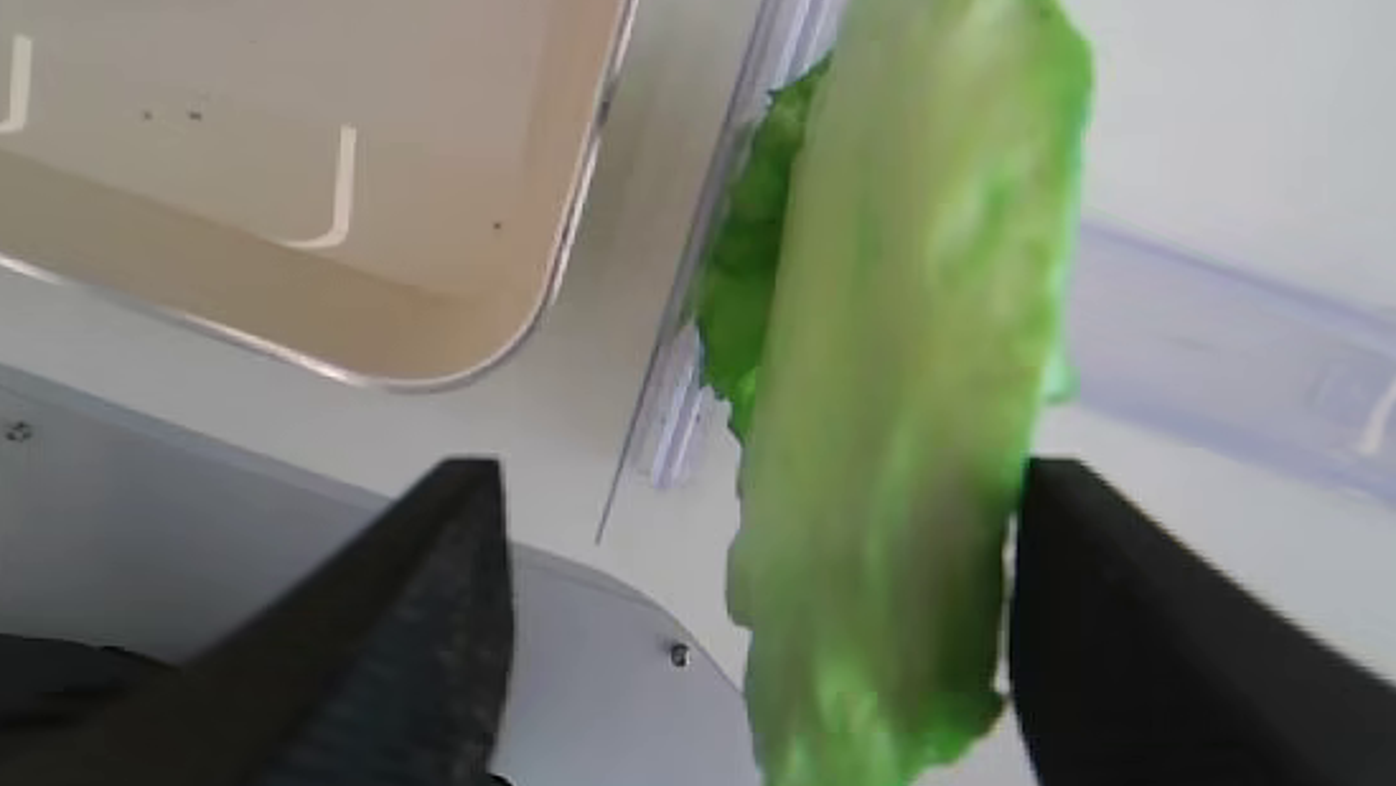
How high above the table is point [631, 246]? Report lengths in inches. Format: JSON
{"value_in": 0.0}

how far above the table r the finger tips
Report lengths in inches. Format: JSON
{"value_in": 4.5}

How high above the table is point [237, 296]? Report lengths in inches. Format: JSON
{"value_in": 0.6}

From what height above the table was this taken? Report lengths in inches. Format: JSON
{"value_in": 8.8}

